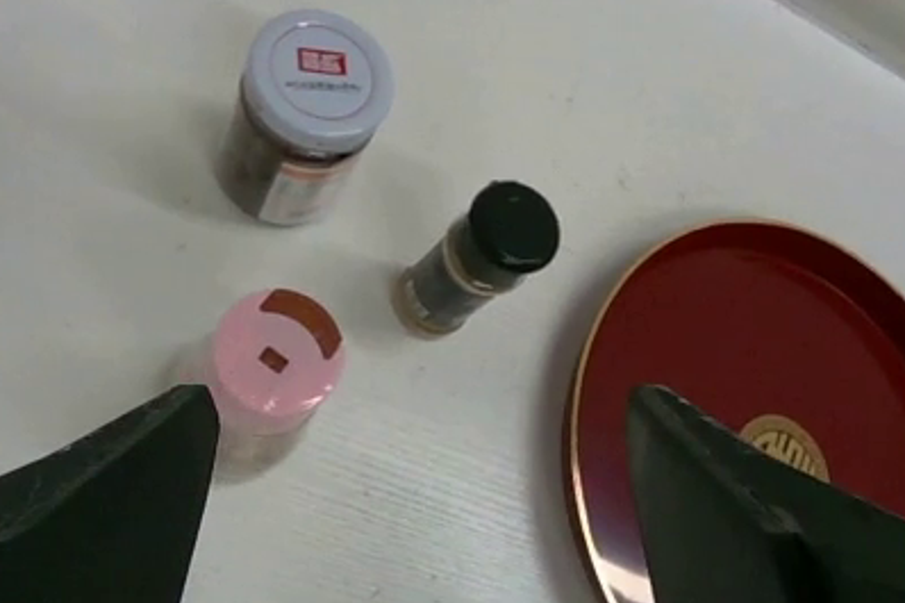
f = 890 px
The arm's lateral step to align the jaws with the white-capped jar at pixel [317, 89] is 4.7 cm left.
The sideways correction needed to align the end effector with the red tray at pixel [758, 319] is 19.4 cm right.
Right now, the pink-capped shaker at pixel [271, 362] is 16.7 cm from the gripper tips.
